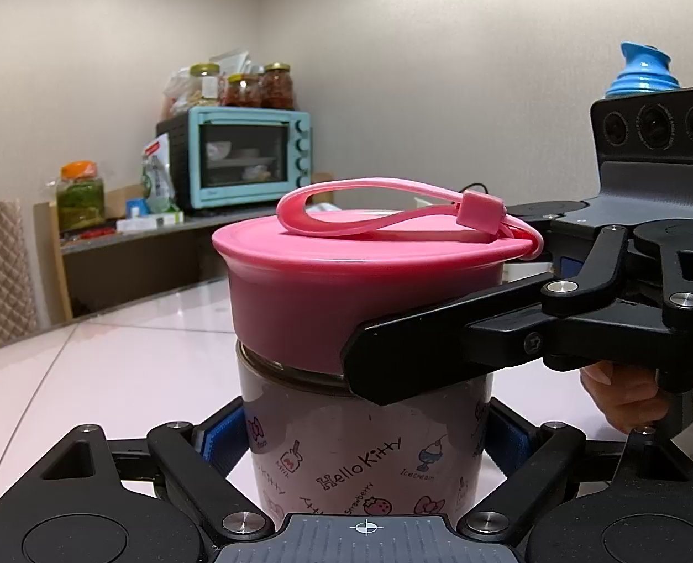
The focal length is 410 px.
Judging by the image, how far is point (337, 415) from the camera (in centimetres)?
8.5

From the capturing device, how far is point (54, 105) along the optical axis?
896mm

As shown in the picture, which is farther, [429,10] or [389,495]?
[429,10]

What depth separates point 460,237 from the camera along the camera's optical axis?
3.97 inches

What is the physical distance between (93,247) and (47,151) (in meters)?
0.46

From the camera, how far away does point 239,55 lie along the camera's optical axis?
3.921 ft

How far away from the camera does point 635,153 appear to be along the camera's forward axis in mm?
147

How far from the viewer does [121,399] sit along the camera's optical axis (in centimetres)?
27.6

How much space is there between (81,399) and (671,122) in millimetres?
406

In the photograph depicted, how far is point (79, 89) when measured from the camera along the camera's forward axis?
94.4cm

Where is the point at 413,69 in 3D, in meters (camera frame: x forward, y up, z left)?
(1.045, 0.598, -0.180)

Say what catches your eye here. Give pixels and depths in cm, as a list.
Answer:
- teal toaster oven [248,159]: 119.8 cm
- pale tiled bench [88,358]: 34.4 cm
- bottle [365,452]: 8.7 cm
- green-filled jar [81,195]: 91.6 cm
- pink cap [359,281]: 7.7 cm

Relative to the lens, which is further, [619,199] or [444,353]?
[619,199]

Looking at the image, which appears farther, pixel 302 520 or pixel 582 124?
pixel 582 124

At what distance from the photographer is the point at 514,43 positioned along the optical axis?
2.790 ft

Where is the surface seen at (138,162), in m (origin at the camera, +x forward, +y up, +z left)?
(1.147, 0.378, 0.652)

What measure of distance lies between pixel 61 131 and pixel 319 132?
2.698 ft

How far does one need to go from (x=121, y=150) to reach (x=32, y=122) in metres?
0.32
